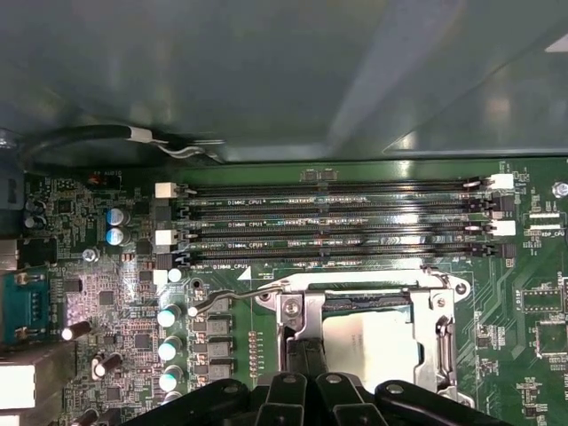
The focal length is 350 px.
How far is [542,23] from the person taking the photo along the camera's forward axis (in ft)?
0.198

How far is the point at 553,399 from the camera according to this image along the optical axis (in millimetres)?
169

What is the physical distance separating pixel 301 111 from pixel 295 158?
0.200 ft

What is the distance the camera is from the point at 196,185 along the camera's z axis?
168 millimetres

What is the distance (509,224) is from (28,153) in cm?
18.5

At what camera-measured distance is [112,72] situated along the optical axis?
0.081m

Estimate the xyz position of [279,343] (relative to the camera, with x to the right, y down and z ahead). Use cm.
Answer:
(-0.2, 5.8, 16.1)

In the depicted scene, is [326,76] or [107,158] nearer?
[326,76]

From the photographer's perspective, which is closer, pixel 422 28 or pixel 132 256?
pixel 422 28

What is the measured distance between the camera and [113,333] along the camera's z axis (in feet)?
0.547

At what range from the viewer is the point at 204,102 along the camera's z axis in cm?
10.0

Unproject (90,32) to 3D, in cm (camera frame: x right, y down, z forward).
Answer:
(-3.6, -3.4, 6.5)

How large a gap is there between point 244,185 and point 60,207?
89 mm

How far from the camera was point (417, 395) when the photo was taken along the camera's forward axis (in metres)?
0.091

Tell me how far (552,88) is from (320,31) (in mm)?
67

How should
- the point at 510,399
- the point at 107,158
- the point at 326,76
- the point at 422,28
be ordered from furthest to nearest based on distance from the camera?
the point at 510,399
the point at 107,158
the point at 326,76
the point at 422,28

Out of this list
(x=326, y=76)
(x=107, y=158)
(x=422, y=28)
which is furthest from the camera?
(x=107, y=158)

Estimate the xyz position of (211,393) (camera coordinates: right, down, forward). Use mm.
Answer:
(-18, 45, 89)

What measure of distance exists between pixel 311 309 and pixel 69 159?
12.0cm

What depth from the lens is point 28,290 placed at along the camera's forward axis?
16.1 cm

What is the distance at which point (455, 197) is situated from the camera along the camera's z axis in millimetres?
167

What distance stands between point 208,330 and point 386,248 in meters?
0.092

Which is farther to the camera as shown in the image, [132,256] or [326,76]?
[132,256]
